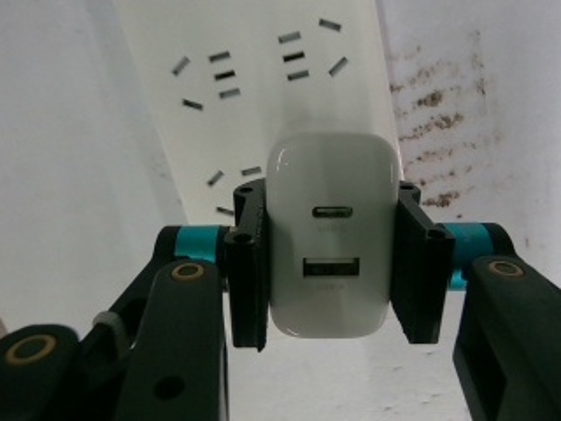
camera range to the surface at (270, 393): 0.21 m
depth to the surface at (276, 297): 0.10 m
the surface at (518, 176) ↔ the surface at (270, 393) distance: 0.17 m
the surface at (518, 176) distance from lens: 0.17 m
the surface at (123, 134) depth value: 0.17 m
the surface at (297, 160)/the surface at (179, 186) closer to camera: the surface at (297, 160)
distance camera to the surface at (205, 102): 0.14 m
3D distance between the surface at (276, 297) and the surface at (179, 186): 0.07 m
